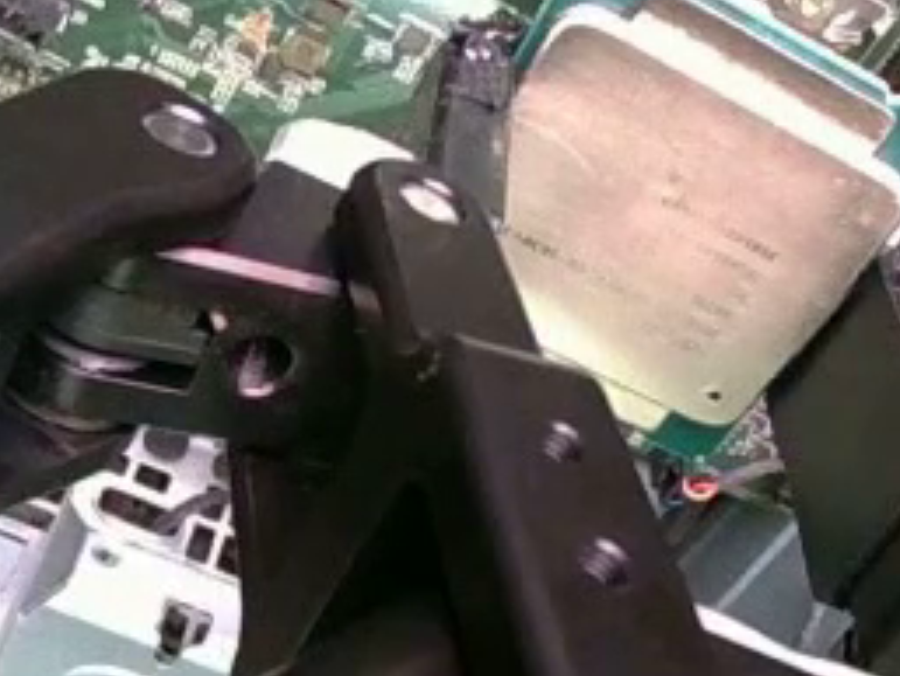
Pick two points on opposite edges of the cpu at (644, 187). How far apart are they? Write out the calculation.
Actual span ≈ 4.2 cm
Endpoints: (509, 107), (837, 302)
Span in the image = sqrt((837 - 509)^2 + (302 - 107)^2) = 382 px
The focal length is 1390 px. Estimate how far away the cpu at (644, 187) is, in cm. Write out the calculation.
Distance from the camera = focal length * actual span / span in the image = 1390 * 4.2 / 382 = 15.3 cm
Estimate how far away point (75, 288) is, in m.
0.094
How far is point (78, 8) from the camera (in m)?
0.251
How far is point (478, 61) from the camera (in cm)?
14.2
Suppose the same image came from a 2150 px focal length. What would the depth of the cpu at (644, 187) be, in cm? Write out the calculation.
Distance from the camera = focal length * actual span / span in the image = 2150 * 4.2 / 382 = 23.6 cm
